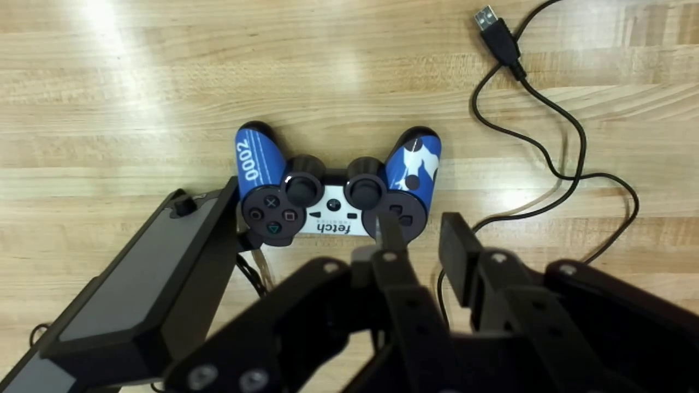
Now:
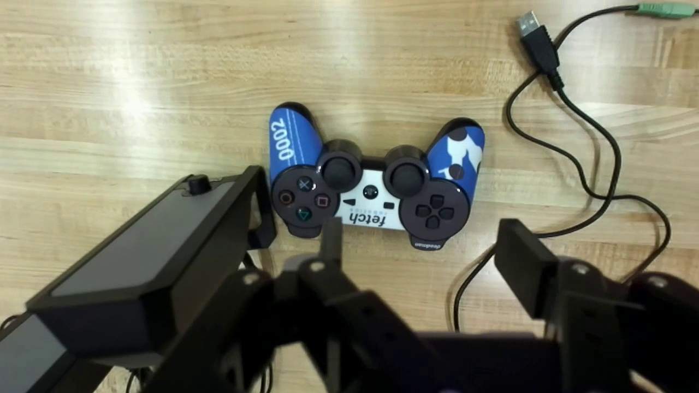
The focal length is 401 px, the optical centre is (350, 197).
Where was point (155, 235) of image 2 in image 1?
[146, 266]
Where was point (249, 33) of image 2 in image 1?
[214, 49]
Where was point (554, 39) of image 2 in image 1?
[513, 30]
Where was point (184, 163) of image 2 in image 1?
[171, 178]
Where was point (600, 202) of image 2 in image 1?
[569, 182]
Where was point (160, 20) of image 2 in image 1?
[126, 45]
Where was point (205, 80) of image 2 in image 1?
[178, 99]
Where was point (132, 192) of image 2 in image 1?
[127, 208]
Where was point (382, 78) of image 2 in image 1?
[348, 82]
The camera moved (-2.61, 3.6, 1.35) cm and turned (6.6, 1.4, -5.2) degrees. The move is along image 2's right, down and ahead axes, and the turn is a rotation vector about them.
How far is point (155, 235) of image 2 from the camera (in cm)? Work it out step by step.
Same point in image 1: (146, 266)
Lens distortion: small
Without the rotation = (146, 266) rotated by (-6.6, -1.4, 5.2) degrees = (121, 296)
Disparity in y = 296 − 235 = 61 px
Pixels from centre = 296 − 197 = 99 px
Depth = (focal length × move down − pixels from centre × move ahead) ÷ disparity = (401 × 3.6 − 99 × 1.35) ÷ 61 = (1443.6 − 133.65) ÷ 61 = 1309.95 ÷ 61 = 21.5 cm
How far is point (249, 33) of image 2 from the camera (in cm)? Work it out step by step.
Same point in image 1: (214, 49)
Lens distortion: small
Without the rotation = (214, 49) rotated by (-6.6, -1.4, 5.2) degrees = (220, 87)
Disparity in y = 87 − 33 = 54 px
Pixels from centre = 87 − 197 = -110 px
Depth = (focal length × move down − pixels from centre × move ahead) ÷ disparity = (401 × 3.6 − (-110) × 1.35) ÷ 54 = (1443.6 − (-148.5)) ÷ 54 = 1592.1 ÷ 54 = 29.5 cm
